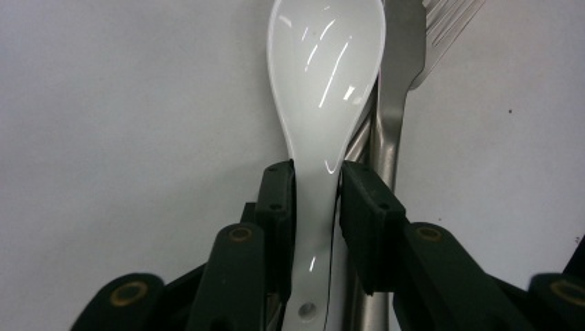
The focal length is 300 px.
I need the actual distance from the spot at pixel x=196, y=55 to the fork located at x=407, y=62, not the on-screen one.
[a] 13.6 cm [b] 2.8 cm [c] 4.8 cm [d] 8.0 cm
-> d
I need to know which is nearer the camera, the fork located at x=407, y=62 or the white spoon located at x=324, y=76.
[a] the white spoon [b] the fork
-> a
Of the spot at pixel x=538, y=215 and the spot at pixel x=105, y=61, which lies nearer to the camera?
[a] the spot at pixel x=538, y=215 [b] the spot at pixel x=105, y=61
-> b
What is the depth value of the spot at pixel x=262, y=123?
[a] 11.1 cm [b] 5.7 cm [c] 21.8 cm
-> a
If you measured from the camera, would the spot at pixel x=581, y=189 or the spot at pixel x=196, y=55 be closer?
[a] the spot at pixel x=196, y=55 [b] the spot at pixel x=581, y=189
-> a
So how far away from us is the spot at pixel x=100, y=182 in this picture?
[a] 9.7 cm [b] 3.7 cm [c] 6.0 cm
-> a
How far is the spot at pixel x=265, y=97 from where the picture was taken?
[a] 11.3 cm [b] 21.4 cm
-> a
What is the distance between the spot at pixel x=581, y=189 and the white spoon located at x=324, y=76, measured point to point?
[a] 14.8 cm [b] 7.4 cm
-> a
